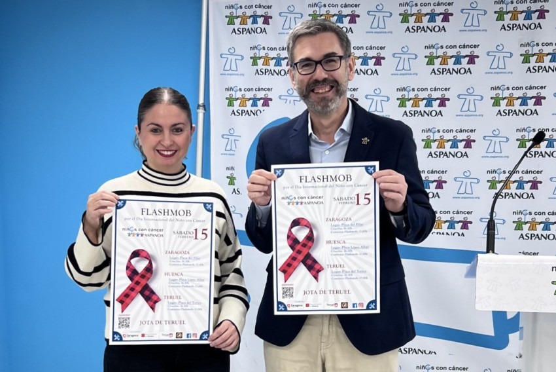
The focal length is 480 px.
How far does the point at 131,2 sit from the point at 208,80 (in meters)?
0.69

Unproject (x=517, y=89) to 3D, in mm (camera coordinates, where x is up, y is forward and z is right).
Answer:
(552, 2752, 1372)

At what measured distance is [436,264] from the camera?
2.82 m

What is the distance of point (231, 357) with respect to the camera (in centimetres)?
291

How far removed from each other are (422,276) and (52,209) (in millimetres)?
2298

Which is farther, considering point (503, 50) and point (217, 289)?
point (503, 50)

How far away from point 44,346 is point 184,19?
2210 mm

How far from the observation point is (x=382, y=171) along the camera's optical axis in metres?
1.43

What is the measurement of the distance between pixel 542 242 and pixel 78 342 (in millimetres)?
2844

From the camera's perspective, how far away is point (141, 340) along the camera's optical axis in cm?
148

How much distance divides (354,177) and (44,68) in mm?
2387

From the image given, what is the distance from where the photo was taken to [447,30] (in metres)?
2.79

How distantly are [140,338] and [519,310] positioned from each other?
1.09 metres

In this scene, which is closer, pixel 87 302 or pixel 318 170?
pixel 318 170

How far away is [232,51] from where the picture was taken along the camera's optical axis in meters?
2.87

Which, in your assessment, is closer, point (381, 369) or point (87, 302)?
point (381, 369)

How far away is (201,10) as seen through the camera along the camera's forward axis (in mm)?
2859

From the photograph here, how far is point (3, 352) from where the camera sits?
2.99 m

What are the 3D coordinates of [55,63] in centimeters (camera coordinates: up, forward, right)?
(76, 299, -138)

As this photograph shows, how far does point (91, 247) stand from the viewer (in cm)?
148

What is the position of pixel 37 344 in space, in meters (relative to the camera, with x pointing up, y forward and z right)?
(-0.99, 3.01, -1.50)
